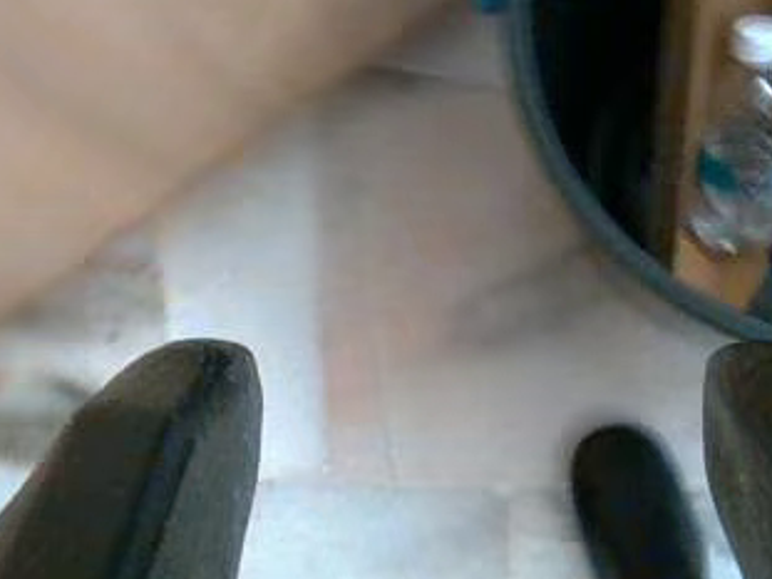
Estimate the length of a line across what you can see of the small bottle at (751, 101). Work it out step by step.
True size: about 13.9 cm
Edge pixels: (730, 254), (764, 15)
Size in the image = sqrt((764 - 730)^2 + (254 - 15)^2) = 241 px
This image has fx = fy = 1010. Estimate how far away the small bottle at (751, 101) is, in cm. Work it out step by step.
Distance = focal length * true size / size in the image = 1010 * 13.9 / 241 = 58.3 cm
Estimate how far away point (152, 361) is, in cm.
8.9
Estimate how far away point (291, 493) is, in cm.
68.2
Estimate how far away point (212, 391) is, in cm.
8.2
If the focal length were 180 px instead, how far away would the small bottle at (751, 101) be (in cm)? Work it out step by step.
Distance = focal length * true size / size in the image = 180 * 13.9 / 241 = 10.4 cm
